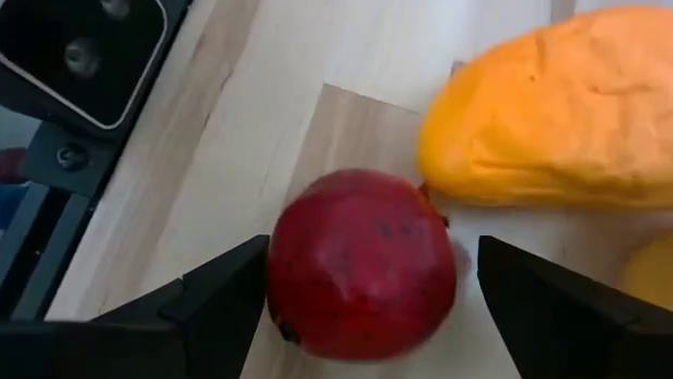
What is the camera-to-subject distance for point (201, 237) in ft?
0.360

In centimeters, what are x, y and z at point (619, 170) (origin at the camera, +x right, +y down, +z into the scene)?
(6.5, -0.4, 8.0)

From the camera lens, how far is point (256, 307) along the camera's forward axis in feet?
0.306

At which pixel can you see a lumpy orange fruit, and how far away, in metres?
(559, 111), 0.082 metres

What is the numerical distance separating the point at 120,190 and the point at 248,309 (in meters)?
0.058

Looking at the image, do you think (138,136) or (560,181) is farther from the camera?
(138,136)

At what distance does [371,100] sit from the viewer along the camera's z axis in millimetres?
123

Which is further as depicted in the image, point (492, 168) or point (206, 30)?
point (206, 30)

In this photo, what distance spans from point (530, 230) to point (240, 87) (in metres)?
0.109

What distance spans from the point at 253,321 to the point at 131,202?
0.055 m

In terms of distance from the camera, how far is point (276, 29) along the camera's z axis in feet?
0.413

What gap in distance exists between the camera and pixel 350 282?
0.071m

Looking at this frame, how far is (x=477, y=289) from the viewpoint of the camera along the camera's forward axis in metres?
0.113

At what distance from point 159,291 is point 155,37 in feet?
0.266

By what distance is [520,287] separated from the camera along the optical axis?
3.26 inches

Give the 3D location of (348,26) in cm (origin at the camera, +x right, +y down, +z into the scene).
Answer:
(0.4, -5.9, 12.8)

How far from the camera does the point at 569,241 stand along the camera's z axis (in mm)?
119
